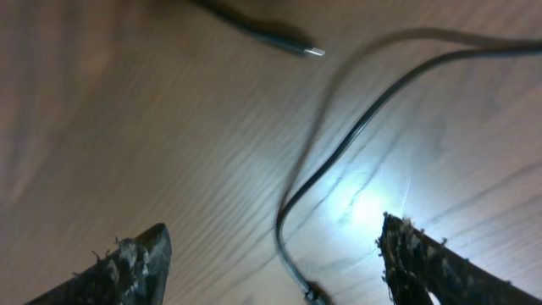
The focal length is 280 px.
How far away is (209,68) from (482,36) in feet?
0.476

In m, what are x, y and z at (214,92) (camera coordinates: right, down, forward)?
(-0.031, -0.033, 0.157)

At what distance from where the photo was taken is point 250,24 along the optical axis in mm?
141

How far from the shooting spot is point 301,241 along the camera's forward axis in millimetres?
202

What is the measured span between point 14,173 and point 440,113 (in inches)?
10.70

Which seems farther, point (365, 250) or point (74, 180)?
point (365, 250)

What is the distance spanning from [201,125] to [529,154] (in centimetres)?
20.5

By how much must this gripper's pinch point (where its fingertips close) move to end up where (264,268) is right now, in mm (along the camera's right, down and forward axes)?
(-3, 56, 119)

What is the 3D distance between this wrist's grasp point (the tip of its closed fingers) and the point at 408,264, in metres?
0.044

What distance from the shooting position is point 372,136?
0.167 m

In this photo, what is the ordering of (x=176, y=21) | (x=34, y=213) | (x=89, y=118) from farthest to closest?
(x=34, y=213)
(x=89, y=118)
(x=176, y=21)

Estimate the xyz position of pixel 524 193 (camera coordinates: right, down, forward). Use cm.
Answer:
(17.2, 2.8, 18.3)

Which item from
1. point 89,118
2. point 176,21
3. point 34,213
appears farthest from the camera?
point 34,213

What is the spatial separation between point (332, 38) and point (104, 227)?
0.652 feet

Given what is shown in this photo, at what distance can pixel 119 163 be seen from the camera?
0.176m

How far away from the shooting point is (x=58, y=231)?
20.1 cm

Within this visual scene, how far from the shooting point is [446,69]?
15.0cm

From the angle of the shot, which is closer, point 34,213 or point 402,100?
point 402,100

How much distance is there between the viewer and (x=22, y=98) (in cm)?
15.9

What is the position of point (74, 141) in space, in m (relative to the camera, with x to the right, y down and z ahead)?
(-0.121, -0.006, 0.170)

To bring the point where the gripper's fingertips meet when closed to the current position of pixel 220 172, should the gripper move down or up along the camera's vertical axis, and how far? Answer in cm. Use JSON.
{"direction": "up", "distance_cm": 2.1}

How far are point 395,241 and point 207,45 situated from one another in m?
0.127

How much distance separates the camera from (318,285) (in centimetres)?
22.1

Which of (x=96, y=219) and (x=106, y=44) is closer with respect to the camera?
(x=106, y=44)

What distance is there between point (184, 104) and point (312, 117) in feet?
0.246

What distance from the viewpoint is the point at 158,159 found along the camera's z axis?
175mm

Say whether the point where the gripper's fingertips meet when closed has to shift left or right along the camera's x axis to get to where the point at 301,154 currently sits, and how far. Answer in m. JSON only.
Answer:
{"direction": "right", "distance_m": 0.021}
